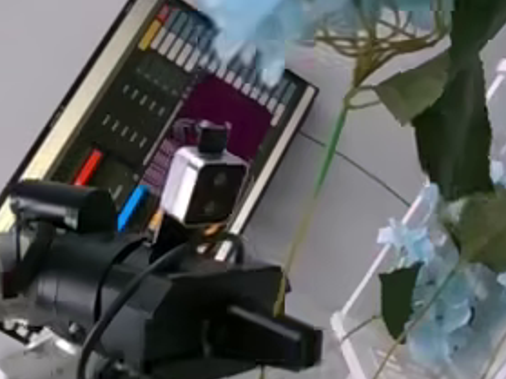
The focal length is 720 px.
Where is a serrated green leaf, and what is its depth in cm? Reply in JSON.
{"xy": [398, 292], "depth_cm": 71.8}
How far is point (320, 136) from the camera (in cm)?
233.3
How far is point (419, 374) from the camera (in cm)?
78.9
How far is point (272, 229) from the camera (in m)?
2.419
